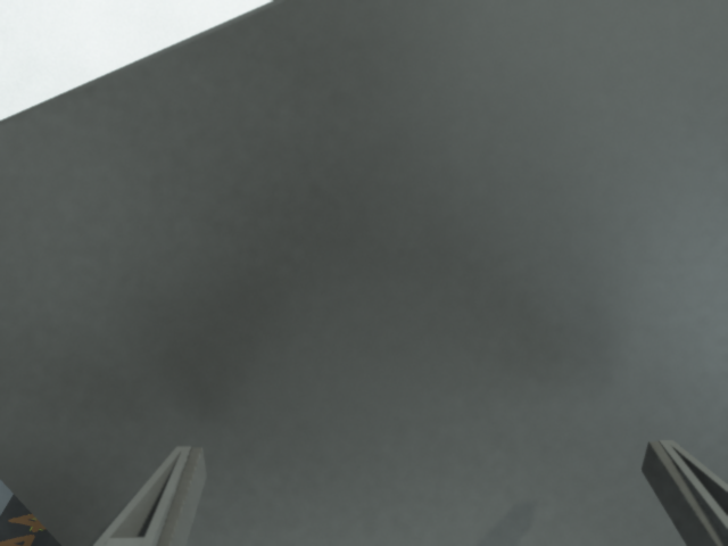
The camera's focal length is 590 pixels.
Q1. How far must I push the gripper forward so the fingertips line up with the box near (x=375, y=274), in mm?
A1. 12 millimeters

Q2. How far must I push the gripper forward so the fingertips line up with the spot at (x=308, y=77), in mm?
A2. 11 millimeters

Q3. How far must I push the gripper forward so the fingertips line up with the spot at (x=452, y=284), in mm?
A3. 13 millimeters

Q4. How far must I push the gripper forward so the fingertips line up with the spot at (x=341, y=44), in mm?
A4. 11 millimeters

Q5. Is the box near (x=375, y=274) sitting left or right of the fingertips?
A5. left

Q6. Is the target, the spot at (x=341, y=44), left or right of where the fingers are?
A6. left

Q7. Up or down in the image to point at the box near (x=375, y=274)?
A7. up

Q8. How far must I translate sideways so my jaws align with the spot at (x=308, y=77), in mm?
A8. 22 millimeters left

